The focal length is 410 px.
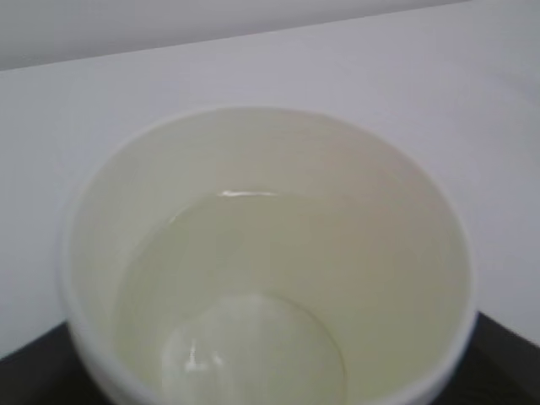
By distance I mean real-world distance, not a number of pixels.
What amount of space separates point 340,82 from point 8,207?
0.734 ft

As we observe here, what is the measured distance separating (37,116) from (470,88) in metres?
0.296

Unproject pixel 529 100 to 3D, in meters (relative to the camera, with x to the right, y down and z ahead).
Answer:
(0.192, -0.065, 0.309)

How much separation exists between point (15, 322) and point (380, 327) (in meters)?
0.116

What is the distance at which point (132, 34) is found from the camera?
331 millimetres

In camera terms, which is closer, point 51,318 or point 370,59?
point 51,318

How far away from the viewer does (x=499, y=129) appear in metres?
0.270

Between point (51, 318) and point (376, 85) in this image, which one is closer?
point (51, 318)

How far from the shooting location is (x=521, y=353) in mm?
76

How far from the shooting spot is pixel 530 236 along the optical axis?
0.630 feet

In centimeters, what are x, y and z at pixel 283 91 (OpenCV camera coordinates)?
(0.9, -6.7, 28.5)

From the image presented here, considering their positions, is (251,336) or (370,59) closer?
(251,336)

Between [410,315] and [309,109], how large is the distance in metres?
0.189

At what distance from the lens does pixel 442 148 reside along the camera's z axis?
0.245 meters

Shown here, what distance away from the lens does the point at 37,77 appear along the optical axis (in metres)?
0.269

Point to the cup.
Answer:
(266, 254)

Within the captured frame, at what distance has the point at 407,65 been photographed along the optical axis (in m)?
0.341

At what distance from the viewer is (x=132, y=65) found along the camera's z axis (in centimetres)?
29.6
